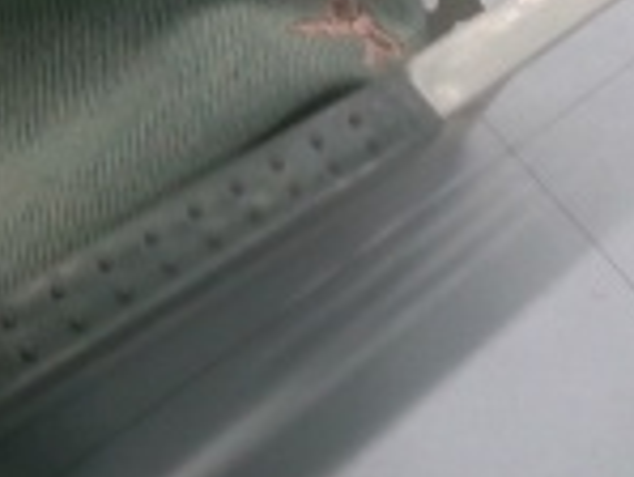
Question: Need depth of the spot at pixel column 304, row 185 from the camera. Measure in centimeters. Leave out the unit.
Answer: 11.9

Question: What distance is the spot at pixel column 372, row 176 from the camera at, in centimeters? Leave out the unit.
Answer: 12.3

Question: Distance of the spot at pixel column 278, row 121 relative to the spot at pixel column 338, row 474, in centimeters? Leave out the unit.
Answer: 8.8

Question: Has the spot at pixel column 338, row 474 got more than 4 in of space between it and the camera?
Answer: Yes.

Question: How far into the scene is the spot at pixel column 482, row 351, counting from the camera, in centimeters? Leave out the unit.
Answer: 20.3

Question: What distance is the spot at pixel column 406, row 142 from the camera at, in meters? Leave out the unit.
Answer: 0.124

